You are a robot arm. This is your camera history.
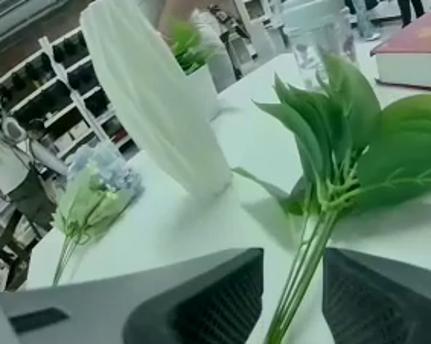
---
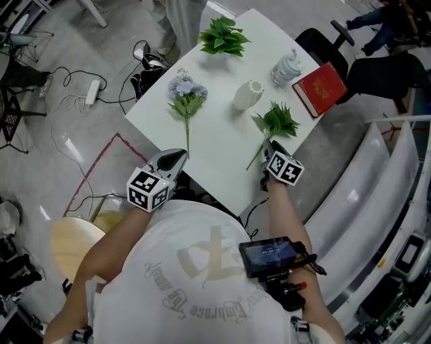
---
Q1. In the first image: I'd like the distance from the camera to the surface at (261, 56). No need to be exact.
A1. 4254 millimetres

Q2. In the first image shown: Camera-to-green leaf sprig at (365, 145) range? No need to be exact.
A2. 112 millimetres

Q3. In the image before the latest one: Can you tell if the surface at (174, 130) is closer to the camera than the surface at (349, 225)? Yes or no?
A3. no

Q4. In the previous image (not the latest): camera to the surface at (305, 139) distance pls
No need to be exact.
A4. 136 millimetres

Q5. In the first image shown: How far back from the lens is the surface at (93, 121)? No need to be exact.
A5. 3436 millimetres

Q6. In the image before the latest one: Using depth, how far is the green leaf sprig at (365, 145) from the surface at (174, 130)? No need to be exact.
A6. 156 millimetres

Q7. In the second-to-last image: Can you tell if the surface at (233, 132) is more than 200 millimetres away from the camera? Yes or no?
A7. yes

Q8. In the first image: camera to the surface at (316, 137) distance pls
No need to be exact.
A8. 129 millimetres

